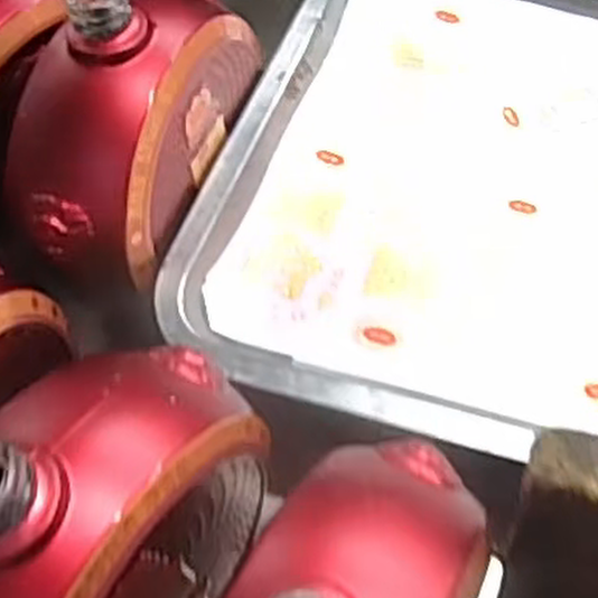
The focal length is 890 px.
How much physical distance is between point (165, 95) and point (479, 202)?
0.145 metres

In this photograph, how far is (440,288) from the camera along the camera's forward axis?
0.372 meters

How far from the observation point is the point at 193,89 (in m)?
0.355

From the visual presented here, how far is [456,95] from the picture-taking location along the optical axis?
1.383ft

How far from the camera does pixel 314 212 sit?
0.393 m

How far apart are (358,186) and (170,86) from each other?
9.9 cm

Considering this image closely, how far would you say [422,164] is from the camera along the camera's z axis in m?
0.404

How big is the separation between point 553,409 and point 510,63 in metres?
0.185

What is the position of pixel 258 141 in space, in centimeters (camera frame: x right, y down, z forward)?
(-1.8, -7.2, 40.2)

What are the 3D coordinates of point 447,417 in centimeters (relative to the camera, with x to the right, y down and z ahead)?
(5.5, 4.2, 33.1)

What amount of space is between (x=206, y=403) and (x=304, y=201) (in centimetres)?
12.3

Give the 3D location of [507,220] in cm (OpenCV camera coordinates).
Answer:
(9.3, -3.5, 38.6)

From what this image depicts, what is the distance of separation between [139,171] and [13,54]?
0.082 m

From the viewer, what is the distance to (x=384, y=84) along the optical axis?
42.6 centimetres

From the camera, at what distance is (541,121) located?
16.14 inches

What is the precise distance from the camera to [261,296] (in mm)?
372

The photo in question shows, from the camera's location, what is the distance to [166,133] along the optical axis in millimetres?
347

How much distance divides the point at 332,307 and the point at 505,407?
0.081m
